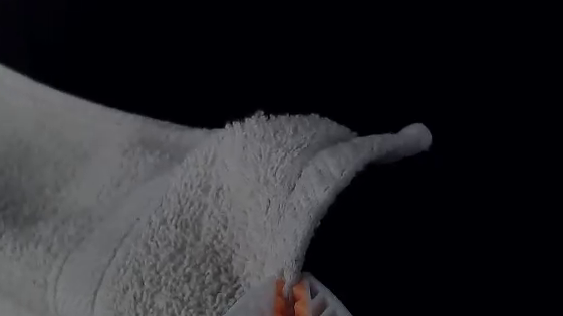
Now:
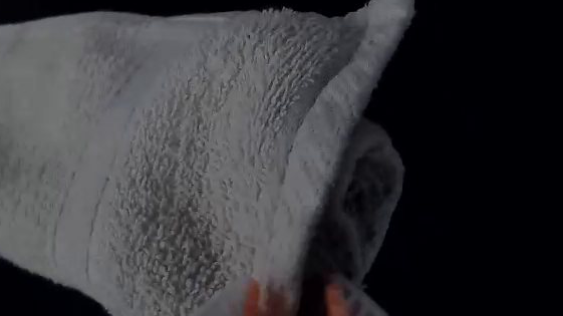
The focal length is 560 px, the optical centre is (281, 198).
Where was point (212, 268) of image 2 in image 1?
moved
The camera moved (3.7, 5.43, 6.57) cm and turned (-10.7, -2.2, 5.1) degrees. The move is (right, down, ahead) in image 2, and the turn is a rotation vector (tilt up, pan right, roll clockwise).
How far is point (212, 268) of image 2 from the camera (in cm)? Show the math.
Match in image 1: it moved, so can't triangulate
Depth by eye ~ 13.1 cm
